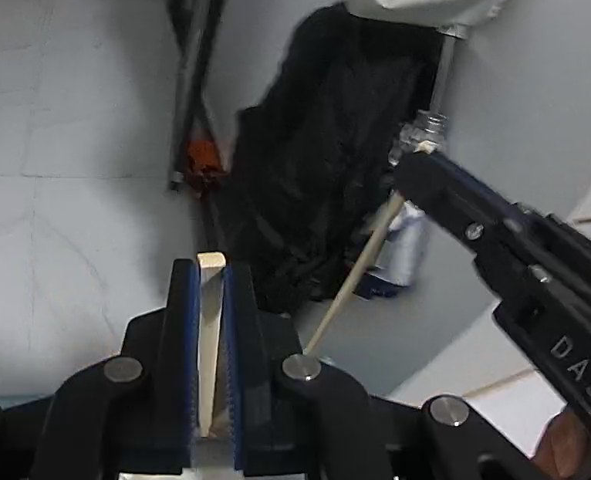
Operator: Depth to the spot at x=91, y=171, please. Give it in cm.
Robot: 117.0 cm
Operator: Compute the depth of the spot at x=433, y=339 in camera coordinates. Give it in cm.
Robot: 56.0 cm
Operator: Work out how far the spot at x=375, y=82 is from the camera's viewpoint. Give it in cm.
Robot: 46.1 cm
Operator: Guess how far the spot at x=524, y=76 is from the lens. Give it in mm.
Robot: 410 mm
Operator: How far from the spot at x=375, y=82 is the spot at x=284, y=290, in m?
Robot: 0.282 m
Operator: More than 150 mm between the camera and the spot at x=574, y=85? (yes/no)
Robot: yes
